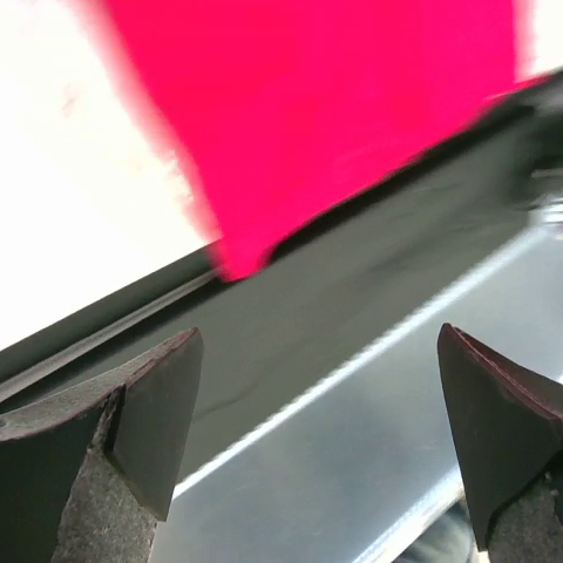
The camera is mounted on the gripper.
How far in front of the tool tip does the red cloth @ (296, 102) sit along the gripper's axis, ignoring sideways offset? In inches, please. Round it.
5 inches
does the gripper's pointing line pass within 0.3 inches of the red cloth
(yes/no)
no
